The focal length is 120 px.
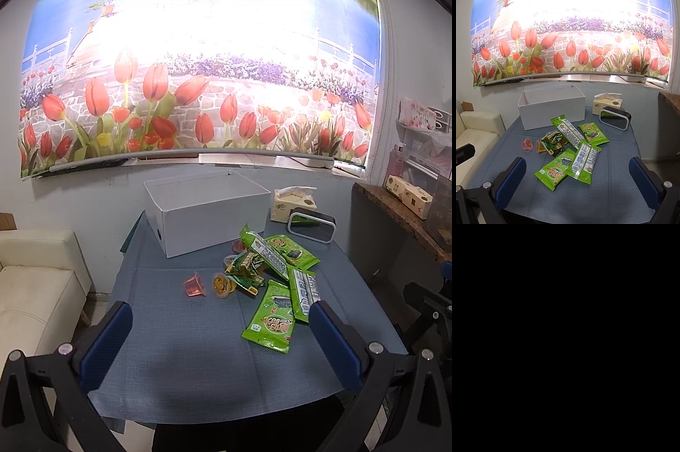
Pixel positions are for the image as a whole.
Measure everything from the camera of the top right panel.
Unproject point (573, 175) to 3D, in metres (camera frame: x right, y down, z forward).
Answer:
(0.013, 0.170, 0.302)

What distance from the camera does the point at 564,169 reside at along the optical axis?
13.19 inches

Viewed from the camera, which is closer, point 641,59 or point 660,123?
point 641,59

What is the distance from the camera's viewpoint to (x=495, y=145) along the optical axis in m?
0.45

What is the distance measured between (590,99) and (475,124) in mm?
1116

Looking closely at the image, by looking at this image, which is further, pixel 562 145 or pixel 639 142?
pixel 639 142

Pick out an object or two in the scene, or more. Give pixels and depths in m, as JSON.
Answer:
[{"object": "pink jelly cup", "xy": [527, 145], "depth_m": 0.420}]

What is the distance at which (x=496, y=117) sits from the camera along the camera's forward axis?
3.075 ft

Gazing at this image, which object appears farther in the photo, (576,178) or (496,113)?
(496,113)

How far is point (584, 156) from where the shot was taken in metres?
0.36

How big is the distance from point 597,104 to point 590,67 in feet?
0.80

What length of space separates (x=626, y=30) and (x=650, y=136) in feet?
2.54

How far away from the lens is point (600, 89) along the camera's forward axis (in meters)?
0.73

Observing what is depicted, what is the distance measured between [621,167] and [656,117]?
628mm

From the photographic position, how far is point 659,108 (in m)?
0.69

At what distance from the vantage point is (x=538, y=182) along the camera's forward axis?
0.31 meters

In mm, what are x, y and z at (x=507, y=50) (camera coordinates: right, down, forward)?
(-393, -403, 661)

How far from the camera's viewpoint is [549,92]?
68.8 centimetres
